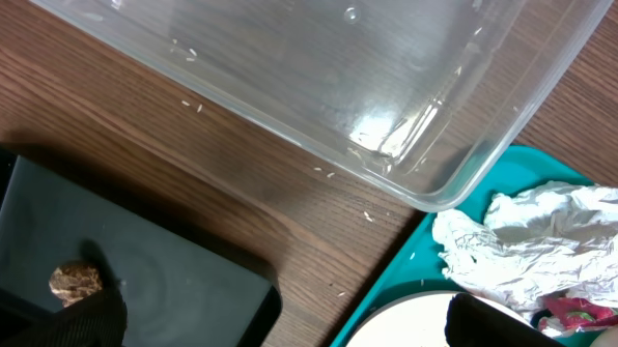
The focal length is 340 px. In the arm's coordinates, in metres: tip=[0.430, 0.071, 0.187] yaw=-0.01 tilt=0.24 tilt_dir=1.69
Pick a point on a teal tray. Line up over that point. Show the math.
Teal tray: pixel (527, 167)
Where the gripper would land: (293, 178)
Error right in the picture ≈ 0.186 m
Error up in the picture ≈ 0.015 m
Picture right, in the arm's axes = (cos(yaw), sin(yaw)) = (cos(-0.01), sin(-0.01)) = (1.000, -0.010)
Picture up, in the arm's axes = (-sin(yaw), cos(yaw)) = (0.010, 1.000)
Move = error right · picture right + error up · picture up = 0.186 · (1.000, -0.010) + 0.015 · (0.010, 1.000) = (0.186, 0.013) m
Target = tip + move = (0.430, 0.071) + (0.186, 0.013) = (0.616, 0.084) m
Length of the move = √(0.186² + 0.013²) = 0.186 m
Lined up to begin with (within 0.02 m)? 0.186 ≥ 0.02, so no
